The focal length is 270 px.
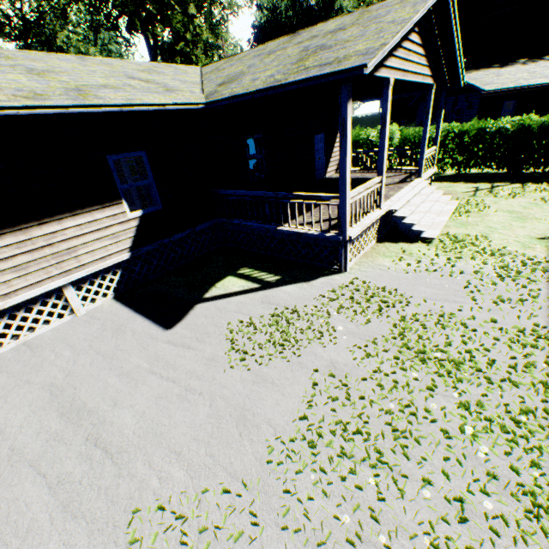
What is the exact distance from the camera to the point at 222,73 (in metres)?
9.71

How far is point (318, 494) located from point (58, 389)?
4.74m

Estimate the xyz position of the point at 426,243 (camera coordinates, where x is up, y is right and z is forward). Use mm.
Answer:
(981, 4771, 8602)

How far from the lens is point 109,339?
606 cm

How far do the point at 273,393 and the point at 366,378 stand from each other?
1.50 meters

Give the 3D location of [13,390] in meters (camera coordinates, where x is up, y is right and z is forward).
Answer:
(-2.12, -4.77, 5.02)

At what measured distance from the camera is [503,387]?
13.1 feet

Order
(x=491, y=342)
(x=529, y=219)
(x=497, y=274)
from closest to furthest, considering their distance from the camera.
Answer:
(x=491, y=342) < (x=497, y=274) < (x=529, y=219)

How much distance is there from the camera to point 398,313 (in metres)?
5.73

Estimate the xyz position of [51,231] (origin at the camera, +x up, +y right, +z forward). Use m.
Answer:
(0.99, -5.08, 6.25)

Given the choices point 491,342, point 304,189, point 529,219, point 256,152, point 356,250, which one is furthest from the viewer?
point 256,152

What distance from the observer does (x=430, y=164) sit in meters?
13.1

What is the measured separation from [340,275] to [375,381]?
11.5ft

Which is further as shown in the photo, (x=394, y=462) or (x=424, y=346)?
(x=424, y=346)

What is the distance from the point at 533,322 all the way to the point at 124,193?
15.4 m

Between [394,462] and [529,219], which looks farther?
[529,219]

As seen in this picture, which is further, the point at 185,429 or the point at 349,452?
the point at 185,429

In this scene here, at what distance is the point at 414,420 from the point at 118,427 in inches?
168

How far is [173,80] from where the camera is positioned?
30.1ft

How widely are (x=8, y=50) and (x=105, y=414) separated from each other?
1147 cm

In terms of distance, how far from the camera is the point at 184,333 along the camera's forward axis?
19.5 ft

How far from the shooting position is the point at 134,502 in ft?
10.6

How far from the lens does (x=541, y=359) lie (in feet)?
14.2
